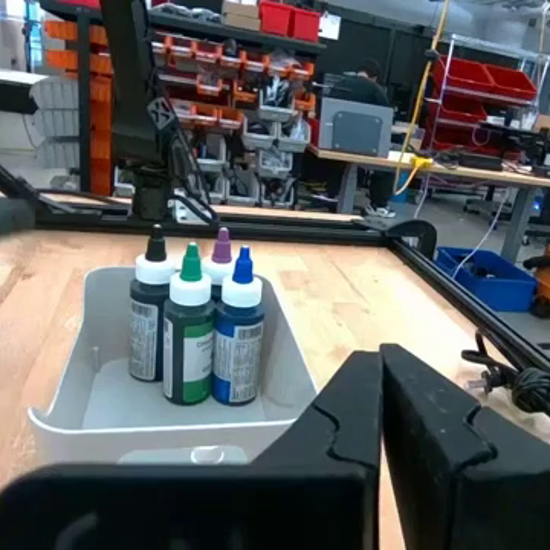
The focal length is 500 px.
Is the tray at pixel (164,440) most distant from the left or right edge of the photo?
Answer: Right.
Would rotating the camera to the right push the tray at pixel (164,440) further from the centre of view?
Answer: Yes.
